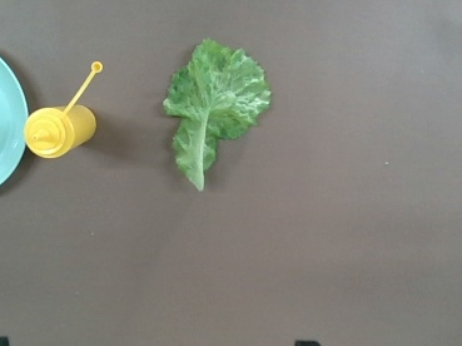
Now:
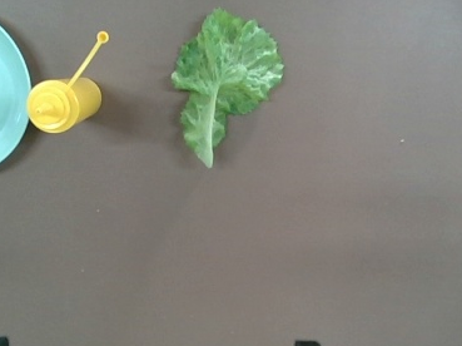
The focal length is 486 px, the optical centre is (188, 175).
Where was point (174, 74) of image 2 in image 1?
[166, 101]
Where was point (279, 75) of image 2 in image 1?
[267, 101]
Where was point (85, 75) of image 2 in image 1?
[80, 103]
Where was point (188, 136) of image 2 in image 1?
[180, 160]
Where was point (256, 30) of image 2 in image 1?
[243, 59]
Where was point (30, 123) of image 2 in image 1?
[27, 149]
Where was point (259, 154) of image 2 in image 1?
[249, 177]
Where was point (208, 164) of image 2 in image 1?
[199, 188]
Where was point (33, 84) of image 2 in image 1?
[30, 111]
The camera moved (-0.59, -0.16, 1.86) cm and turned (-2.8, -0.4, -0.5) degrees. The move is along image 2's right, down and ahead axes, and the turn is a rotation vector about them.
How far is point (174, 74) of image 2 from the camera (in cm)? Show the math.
Match in image 1: (166, 101)
Lens distortion: small
Without the rotation = (166, 101) rotated by (2.8, 0.4, 0.5) degrees = (170, 76)
Parallax in x = 170 - 174 = -4 px, too small to triangulate
Estimated depth ≈ 55.9 cm
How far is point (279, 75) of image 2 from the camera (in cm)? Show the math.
Match in image 1: (267, 101)
Lens distortion: small
Without the rotation = (267, 101) rotated by (2.8, 0.4, 0.5) degrees = (272, 77)
Parallax in x = 272 - 279 = -7 px, too small to triangulate
Estimated depth ≈ 55.7 cm
